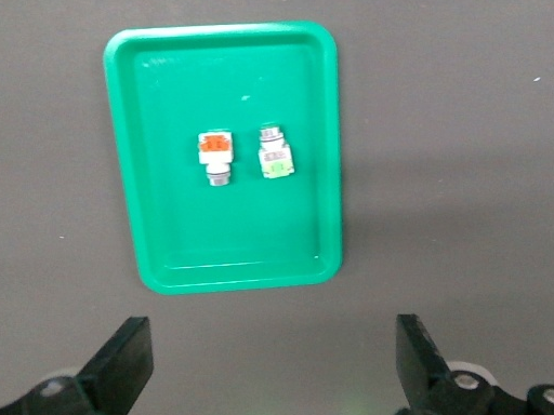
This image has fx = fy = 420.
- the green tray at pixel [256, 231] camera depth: 56.6 cm
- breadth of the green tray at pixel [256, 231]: 26.4 cm
